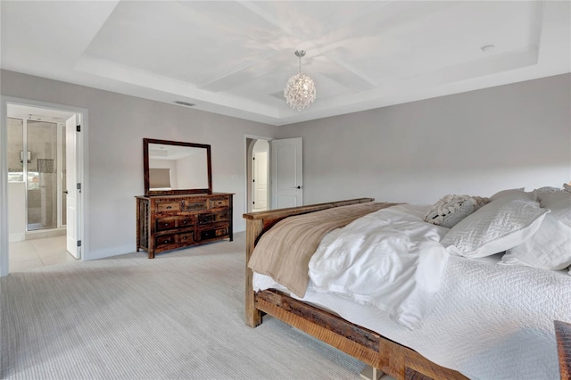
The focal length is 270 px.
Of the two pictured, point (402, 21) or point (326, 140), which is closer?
point (402, 21)

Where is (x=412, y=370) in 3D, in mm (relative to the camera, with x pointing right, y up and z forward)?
(624, -887, 1350)

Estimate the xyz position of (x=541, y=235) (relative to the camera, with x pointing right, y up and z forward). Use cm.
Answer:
(114, -20, 122)

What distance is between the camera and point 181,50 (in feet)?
10.2

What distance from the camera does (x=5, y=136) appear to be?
3.15 m

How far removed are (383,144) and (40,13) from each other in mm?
4520

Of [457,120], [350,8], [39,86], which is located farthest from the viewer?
[457,120]

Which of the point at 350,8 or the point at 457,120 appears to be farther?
the point at 457,120

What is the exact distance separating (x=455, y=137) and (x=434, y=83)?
0.90 m

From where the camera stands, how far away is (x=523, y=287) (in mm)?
1086

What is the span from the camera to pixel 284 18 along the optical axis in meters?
2.48

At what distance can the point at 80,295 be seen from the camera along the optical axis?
2.66 m

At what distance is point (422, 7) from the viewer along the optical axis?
231 cm

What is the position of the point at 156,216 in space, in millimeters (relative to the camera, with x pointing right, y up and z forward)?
(-1852, -378, 3949)

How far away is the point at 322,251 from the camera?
159 centimetres

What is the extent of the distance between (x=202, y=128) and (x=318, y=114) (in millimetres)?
2213

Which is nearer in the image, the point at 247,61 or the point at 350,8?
the point at 350,8

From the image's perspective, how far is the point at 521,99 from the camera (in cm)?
360

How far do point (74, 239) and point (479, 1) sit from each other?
544cm

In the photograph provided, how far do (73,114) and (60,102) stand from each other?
42cm

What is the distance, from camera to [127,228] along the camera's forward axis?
13.8 ft

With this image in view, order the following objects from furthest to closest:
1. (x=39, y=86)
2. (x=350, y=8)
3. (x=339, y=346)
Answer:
1. (x=39, y=86)
2. (x=350, y=8)
3. (x=339, y=346)

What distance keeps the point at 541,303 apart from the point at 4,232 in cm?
473
